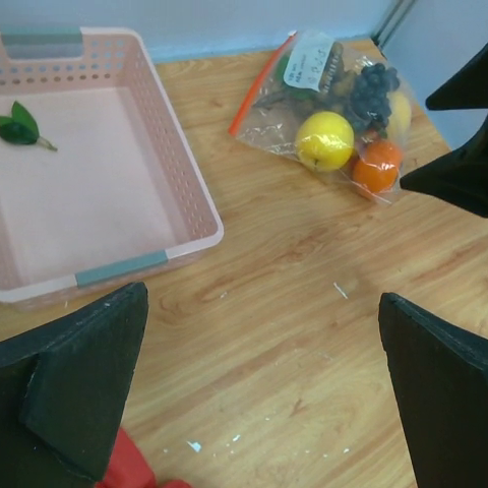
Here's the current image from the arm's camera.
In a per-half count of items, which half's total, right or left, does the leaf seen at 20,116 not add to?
right
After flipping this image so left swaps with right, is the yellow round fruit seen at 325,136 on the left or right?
left
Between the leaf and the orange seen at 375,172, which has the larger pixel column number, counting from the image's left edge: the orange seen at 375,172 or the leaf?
the orange
